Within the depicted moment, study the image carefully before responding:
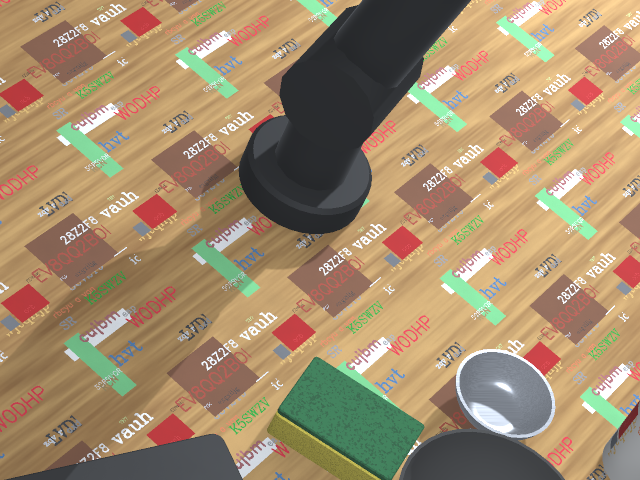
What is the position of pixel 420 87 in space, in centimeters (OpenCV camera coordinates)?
(9.6, -14.6, 194.5)

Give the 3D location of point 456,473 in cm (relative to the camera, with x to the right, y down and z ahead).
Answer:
(11.1, 18.9, 164.6)

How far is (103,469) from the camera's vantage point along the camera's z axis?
154.2cm

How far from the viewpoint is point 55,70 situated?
1805 mm

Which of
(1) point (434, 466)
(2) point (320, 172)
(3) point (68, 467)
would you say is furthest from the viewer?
(2) point (320, 172)

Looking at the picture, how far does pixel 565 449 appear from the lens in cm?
171.8

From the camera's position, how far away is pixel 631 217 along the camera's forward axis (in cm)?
192.5

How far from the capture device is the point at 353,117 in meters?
1.67

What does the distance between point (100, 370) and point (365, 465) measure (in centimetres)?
22.3

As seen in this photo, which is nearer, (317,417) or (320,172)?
(317,417)

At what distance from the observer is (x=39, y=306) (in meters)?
1.64

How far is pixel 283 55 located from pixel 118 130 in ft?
0.68

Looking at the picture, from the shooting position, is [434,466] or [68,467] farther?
[434,466]

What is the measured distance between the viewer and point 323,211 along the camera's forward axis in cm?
175.5

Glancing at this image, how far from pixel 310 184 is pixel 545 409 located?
279 millimetres

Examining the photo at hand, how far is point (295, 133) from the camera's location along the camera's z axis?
5.696ft

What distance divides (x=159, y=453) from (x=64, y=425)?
3.02 inches
